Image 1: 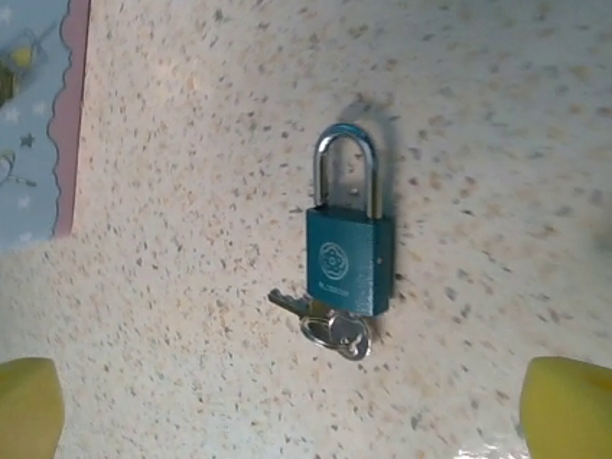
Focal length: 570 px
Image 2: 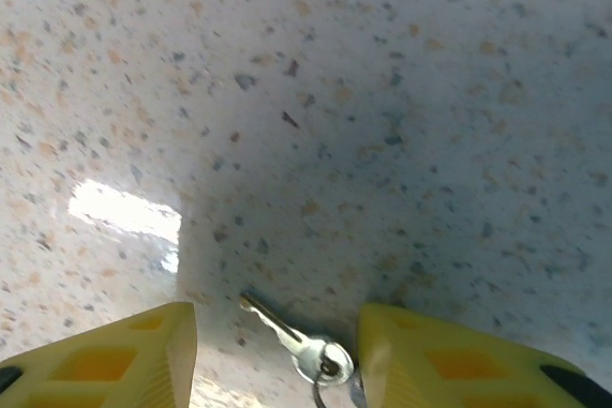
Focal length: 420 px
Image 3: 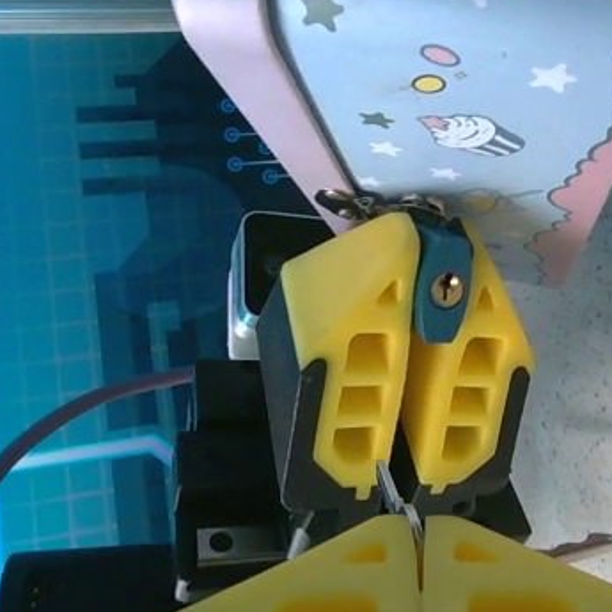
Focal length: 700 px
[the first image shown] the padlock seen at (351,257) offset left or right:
right by 1.6 cm
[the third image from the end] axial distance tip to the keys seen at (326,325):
5.4 cm
